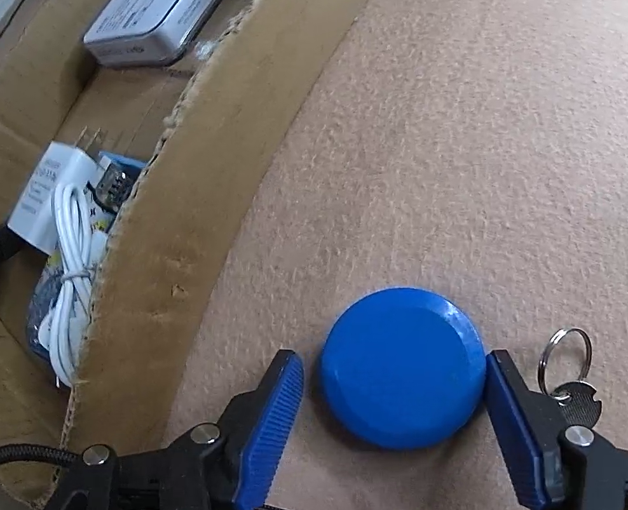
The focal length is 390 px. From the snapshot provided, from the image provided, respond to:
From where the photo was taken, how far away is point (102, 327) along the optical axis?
0.272 ft

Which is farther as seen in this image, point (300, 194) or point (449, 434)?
point (300, 194)

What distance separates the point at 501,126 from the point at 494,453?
119mm

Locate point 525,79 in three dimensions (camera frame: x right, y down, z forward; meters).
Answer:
(0.083, -0.073, 0.131)

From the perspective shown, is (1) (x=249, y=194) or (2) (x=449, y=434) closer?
(2) (x=449, y=434)

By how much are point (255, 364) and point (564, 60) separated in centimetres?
17.7

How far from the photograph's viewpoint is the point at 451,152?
0.436 feet

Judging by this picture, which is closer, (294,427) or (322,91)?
(294,427)

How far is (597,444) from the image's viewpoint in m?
0.058

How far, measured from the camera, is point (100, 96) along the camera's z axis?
19.0 cm

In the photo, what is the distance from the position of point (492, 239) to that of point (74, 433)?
139 mm

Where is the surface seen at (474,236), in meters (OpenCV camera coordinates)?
(0.054, -0.006, 0.124)

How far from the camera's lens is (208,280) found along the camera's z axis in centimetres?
13.4

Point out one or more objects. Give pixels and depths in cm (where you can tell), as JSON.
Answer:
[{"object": "blue disc", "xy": [403, 376], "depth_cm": 10.7}, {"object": "split ring", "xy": [571, 376]}]

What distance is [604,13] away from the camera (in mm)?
127

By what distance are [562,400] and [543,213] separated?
66 mm

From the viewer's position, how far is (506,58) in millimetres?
135

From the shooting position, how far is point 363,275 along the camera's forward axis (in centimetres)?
13.2
